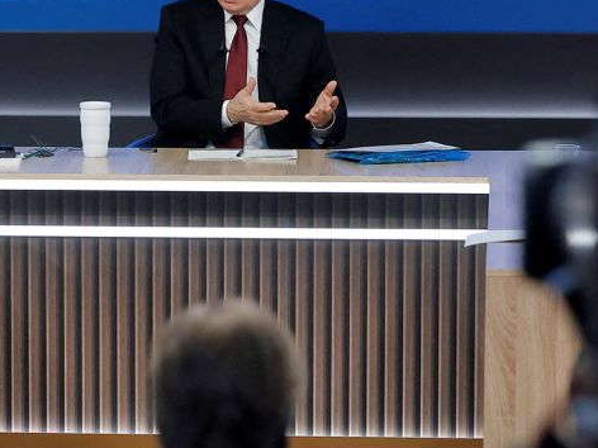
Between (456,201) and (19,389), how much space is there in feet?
4.27

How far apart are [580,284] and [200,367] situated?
6.45ft

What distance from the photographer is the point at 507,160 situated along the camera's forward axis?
10.4m

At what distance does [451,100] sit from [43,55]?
1.40 meters

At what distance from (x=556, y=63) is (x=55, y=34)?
1704 millimetres

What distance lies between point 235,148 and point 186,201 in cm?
71

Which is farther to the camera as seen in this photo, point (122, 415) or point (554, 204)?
point (122, 415)

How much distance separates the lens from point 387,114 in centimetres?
1331

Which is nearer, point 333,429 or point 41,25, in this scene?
point 333,429

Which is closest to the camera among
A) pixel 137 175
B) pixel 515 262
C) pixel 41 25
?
pixel 515 262

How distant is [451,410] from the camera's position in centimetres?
1004

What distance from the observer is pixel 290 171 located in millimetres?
9705

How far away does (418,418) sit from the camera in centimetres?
1006

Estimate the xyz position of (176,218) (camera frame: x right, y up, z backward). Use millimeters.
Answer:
(-311, 15, -9949)

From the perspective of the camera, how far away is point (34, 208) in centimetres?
997

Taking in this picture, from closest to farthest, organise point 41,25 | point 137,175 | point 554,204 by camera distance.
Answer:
point 554,204
point 137,175
point 41,25

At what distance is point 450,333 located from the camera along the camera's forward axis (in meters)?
9.94

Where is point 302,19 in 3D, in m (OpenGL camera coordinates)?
(0.01, 0.58, -11.06)

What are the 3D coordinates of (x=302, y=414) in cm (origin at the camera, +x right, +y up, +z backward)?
(1, -50, -1018)

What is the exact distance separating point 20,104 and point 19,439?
338 cm

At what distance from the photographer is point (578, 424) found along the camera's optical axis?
264cm

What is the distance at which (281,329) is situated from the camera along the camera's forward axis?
4.92 metres

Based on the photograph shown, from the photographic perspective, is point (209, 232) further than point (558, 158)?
Yes
